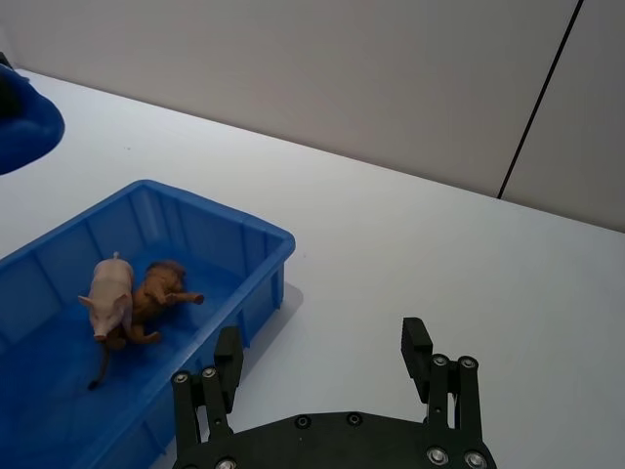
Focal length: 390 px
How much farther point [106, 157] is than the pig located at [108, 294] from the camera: 271 millimeters.
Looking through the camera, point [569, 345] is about 331 millimeters away.
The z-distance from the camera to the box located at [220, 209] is 344 millimeters.
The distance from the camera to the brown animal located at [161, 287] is 316 millimeters.
